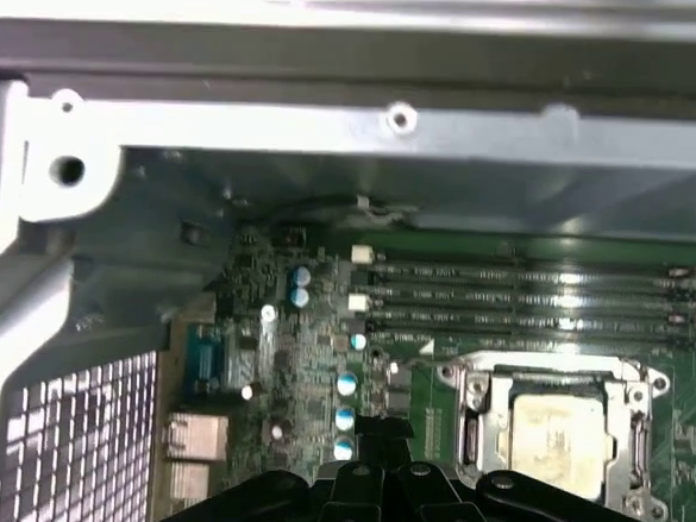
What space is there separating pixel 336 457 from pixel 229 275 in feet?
0.312

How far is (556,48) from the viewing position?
0.066 m

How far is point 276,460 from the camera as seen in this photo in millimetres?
215

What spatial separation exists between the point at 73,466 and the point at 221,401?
0.076 meters

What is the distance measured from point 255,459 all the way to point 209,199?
0.428ft

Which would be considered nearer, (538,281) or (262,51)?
(262,51)

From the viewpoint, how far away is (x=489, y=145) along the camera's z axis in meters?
0.068

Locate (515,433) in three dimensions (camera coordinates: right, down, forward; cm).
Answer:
(7.3, 7.5, 20.2)

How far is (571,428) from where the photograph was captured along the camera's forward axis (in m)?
0.201

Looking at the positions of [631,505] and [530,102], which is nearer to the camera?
[530,102]

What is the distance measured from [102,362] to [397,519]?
98mm

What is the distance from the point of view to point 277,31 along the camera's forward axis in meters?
0.068

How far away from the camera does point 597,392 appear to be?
0.204 meters

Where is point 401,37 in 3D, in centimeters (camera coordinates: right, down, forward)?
(0.8, -3.2, 6.8)

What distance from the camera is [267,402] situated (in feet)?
0.710

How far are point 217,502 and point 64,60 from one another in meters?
0.087

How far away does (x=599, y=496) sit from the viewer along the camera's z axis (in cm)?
20.0

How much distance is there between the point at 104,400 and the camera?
0.485ft

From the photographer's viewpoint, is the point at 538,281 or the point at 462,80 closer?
the point at 462,80

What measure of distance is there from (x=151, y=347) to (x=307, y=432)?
3.18 inches

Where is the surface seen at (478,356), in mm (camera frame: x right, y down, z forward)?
(59, 43, 212)
